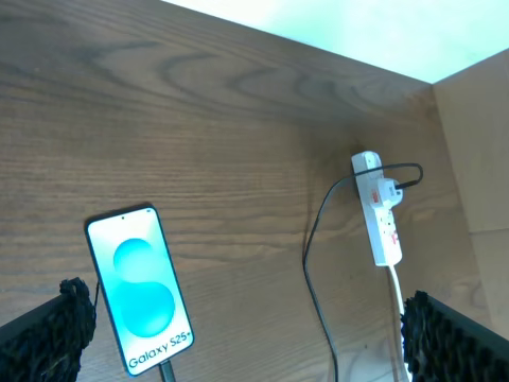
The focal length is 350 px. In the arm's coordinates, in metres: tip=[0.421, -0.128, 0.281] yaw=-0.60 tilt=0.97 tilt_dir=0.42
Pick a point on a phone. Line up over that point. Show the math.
Phone: pixel (124, 231)
Going straight down, the gripper lands at: (58, 305)
Offset right in the picture ≈ 0.047 m
Offset up in the picture ≈ 0.072 m
Picture right, in the arm's axes = (cos(yaw), sin(yaw)) = (cos(-0.60), sin(-0.60)) = (0.825, -0.565)
Picture up, in the arm's axes = (-sin(yaw), cos(yaw)) = (0.565, 0.825)
Move = offset right × picture right + offset up × picture up = 0.047 × (0.825, -0.565) + 0.072 × (0.565, 0.825) = (0.079, 0.033) m
New position = tip + move = (0.421, -0.128) + (0.079, 0.033) = (0.500, -0.095) m
Distance to move = √(0.079² + 0.033²) = 0.086 m
Lined up before the move (within 0.02 m)? 0.086 ≥ 0.02, so no
